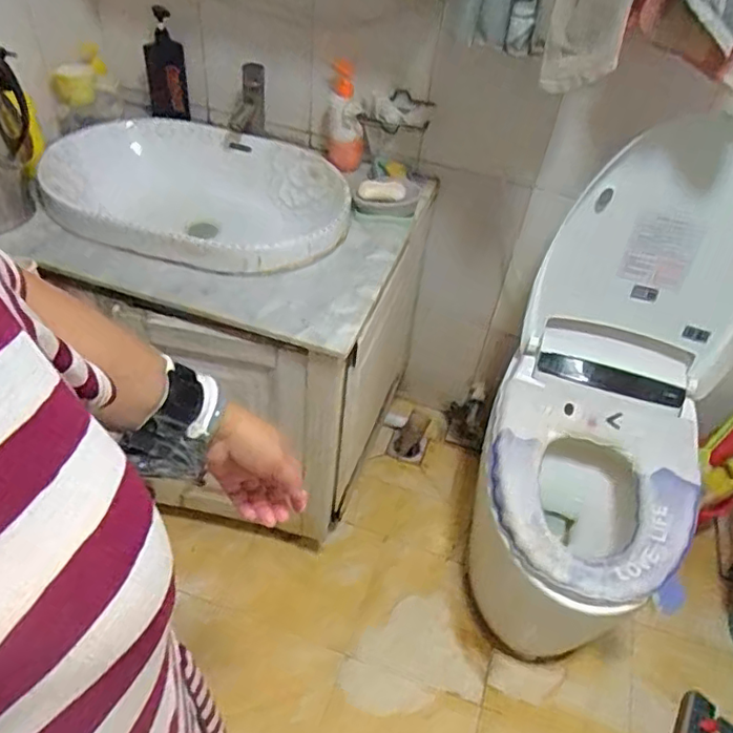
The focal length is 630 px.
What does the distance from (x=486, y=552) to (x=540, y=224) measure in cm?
78.3

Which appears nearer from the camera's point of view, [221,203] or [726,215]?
[726,215]

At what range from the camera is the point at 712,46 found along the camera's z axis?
0.891 meters

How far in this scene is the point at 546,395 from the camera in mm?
1311

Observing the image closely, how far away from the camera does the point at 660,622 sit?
4.844ft

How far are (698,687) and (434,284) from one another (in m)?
1.115

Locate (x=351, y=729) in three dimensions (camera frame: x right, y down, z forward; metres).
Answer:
(-0.031, 0.733, 1.276)

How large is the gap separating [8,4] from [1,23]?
38mm

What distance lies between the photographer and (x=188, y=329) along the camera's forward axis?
1.074m

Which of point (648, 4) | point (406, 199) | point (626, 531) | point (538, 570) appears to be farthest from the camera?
point (626, 531)

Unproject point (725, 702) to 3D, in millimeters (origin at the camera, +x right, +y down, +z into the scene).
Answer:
(769, 719, 1354)

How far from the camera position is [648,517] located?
3.817 ft

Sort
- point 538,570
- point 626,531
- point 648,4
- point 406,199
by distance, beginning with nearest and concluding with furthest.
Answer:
point 648,4 < point 538,570 < point 406,199 < point 626,531

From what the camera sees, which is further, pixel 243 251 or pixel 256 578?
pixel 256 578

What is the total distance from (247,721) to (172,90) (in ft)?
4.454

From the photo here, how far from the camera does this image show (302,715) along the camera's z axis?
1.284m

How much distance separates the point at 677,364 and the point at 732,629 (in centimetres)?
62.7

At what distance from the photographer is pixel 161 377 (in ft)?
1.724

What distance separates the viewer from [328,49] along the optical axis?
1278 mm

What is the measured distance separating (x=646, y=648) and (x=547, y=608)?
243 millimetres

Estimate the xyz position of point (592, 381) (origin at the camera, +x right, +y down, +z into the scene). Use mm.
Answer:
(468, 31, 1306)

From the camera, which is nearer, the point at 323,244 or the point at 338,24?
the point at 323,244

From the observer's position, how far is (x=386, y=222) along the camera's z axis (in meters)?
1.234
